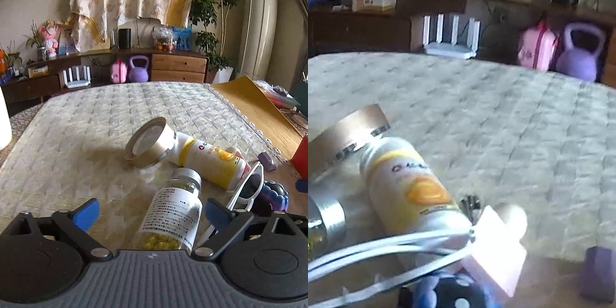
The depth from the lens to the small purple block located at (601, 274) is 22.3 cm.
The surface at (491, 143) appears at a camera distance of 38.7 cm.
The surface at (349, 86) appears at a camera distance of 50.0 cm.
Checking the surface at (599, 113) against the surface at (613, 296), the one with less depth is the surface at (613, 296).
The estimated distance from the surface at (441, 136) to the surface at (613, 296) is 23.4 cm.
